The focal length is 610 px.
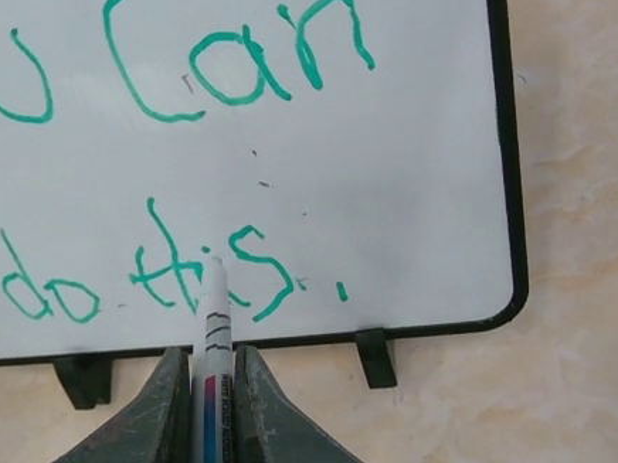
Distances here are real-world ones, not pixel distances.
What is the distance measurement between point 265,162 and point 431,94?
64mm

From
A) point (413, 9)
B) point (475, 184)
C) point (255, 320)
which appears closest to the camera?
point (413, 9)

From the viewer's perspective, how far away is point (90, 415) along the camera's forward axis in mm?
321

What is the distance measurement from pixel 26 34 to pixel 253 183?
10.3 cm

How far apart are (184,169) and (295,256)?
58 millimetres

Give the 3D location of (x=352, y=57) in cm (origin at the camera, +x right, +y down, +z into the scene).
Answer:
(1.4, -5.8, 21.3)

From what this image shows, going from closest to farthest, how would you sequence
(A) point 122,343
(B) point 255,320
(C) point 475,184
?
(C) point 475,184, (B) point 255,320, (A) point 122,343

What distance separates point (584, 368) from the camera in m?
0.278

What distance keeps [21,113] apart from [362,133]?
0.138 meters

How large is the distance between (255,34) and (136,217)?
94 mm

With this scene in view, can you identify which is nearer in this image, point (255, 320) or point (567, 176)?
point (255, 320)

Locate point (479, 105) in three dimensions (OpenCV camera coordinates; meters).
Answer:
(0.056, -0.041, 0.215)

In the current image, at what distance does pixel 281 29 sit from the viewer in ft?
0.695

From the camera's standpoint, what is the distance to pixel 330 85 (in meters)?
0.219

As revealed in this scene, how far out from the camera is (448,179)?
9.01 inches

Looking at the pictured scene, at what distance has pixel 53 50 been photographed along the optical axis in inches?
8.95

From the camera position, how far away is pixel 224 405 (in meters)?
0.107

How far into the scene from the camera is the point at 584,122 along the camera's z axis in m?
0.328

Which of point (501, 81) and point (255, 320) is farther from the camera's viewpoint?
point (255, 320)

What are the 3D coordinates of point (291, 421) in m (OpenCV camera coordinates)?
(-0.003, 0.030, 0.095)

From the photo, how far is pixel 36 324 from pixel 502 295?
0.742 ft

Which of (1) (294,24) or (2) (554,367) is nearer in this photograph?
(1) (294,24)

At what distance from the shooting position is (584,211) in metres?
0.308
